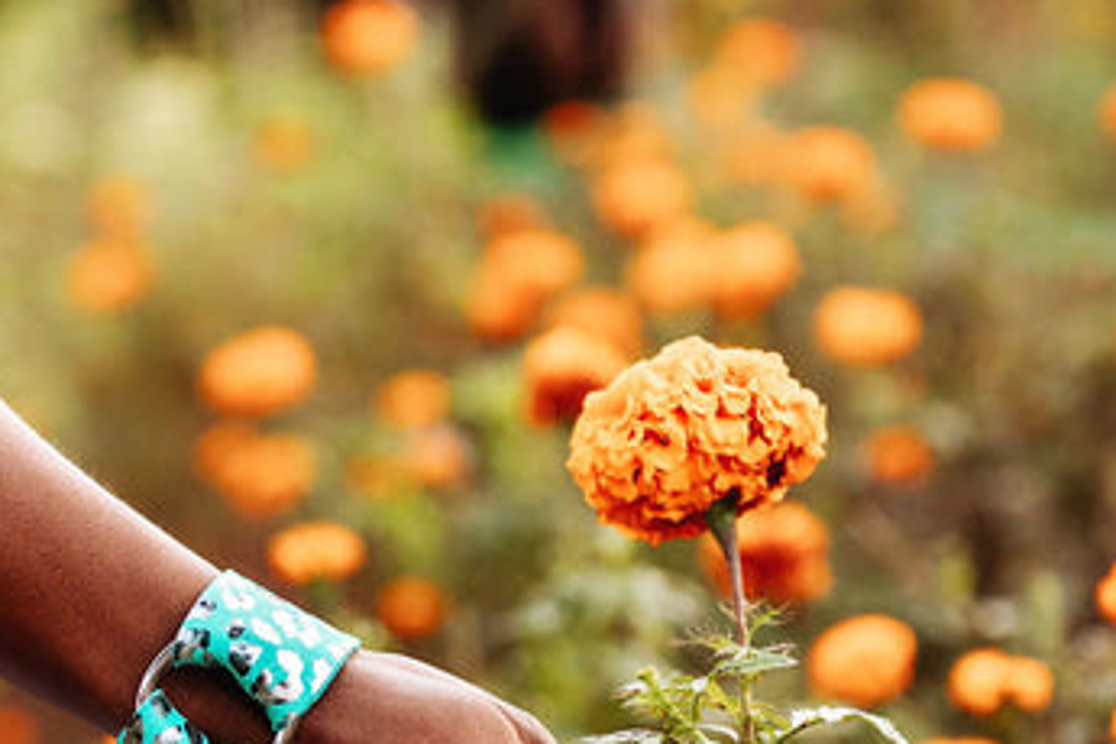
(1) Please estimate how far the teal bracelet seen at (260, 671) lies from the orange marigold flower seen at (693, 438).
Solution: 157 millimeters
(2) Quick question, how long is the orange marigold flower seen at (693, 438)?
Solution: 74 millimeters
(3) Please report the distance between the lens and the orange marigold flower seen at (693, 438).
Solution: 721 millimeters
